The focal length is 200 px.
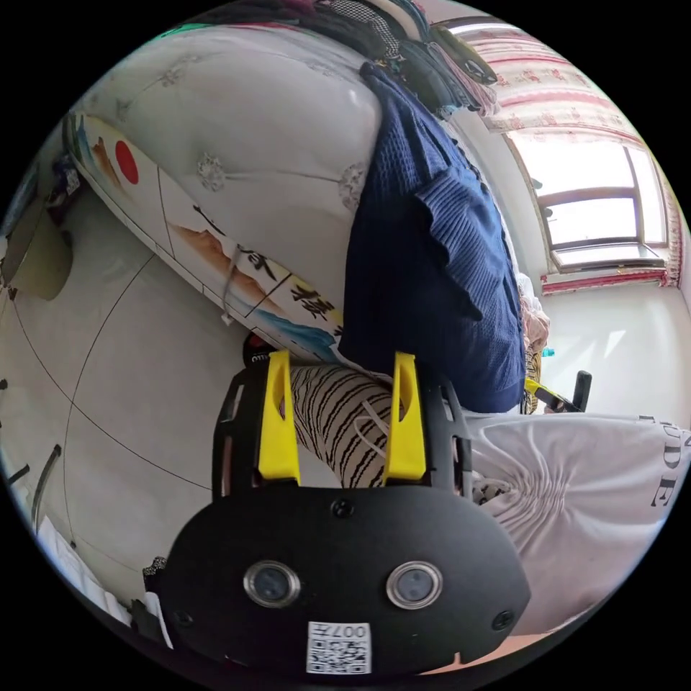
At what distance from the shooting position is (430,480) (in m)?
0.057

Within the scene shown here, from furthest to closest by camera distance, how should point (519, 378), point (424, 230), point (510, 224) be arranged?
point (510, 224), point (519, 378), point (424, 230)

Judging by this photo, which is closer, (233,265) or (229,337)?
(233,265)

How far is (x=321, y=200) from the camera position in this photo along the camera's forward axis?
0.092 meters

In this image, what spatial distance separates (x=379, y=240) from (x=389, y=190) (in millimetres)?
28

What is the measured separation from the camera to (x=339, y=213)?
96mm

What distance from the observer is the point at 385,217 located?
9.2 centimetres

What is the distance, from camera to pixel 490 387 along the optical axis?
0.193 m

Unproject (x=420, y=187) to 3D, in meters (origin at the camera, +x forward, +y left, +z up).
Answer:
(0.089, -0.041, 0.093)

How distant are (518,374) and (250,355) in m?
0.734

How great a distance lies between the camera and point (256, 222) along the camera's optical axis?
0.404 ft

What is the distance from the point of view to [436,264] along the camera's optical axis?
11.0 cm

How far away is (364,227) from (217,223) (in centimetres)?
13.7

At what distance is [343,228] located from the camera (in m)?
0.104

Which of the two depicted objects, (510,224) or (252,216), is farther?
(510,224)

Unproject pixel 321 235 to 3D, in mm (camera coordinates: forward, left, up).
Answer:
(116, 18, 74)

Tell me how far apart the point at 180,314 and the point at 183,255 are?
0.458 metres

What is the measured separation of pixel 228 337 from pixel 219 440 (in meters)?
0.725

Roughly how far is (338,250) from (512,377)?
0.865 ft

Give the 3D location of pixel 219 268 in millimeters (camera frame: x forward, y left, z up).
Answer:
(242, 186, 119)

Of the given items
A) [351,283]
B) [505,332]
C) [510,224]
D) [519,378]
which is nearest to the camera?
[351,283]

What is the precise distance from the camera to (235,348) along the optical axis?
26.76 inches

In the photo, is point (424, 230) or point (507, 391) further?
point (507, 391)
